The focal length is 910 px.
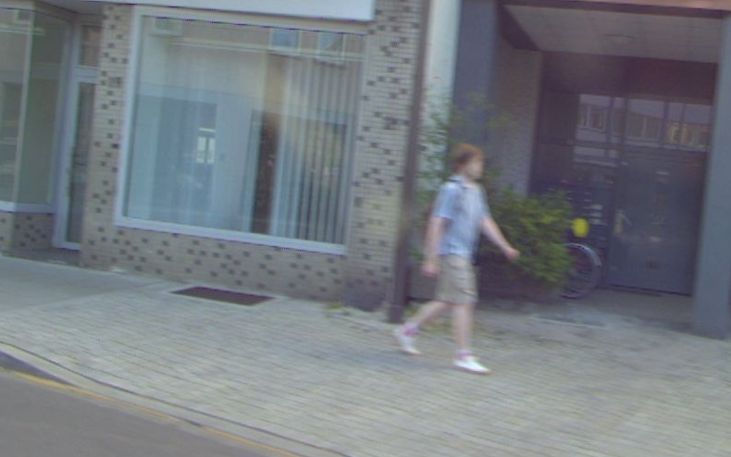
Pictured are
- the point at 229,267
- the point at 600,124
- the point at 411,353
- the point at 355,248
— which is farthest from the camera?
the point at 600,124

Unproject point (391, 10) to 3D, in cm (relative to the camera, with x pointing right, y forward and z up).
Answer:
(30, 967, 221)

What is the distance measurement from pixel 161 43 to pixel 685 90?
7.65 metres

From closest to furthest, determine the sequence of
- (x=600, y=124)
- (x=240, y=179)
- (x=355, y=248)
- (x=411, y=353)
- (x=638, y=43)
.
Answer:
(x=411, y=353)
(x=355, y=248)
(x=240, y=179)
(x=638, y=43)
(x=600, y=124)

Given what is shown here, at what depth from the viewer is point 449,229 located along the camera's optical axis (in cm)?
762

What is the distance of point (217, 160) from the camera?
1126 cm

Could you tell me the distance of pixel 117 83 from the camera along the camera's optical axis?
1086 cm

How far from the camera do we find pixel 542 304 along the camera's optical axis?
35.7 feet

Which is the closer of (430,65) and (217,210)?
(430,65)

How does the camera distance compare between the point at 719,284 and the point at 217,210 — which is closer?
the point at 719,284

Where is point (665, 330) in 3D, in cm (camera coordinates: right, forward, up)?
(337, 988, -111)

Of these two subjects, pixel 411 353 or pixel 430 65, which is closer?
pixel 411 353

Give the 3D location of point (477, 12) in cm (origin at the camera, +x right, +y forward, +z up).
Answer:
(135, 1078, 247)

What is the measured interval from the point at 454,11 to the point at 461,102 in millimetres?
1022

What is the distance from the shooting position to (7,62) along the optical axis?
15008mm

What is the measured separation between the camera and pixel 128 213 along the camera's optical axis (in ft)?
35.5

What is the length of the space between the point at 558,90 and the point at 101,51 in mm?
6909

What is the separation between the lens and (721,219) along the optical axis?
9.77m

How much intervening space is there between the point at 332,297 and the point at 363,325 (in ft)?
4.05

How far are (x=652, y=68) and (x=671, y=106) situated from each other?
0.64 metres

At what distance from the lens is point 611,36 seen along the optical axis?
1204 cm

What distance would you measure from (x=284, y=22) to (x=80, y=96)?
334 cm

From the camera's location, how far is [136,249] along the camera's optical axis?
10.8 meters
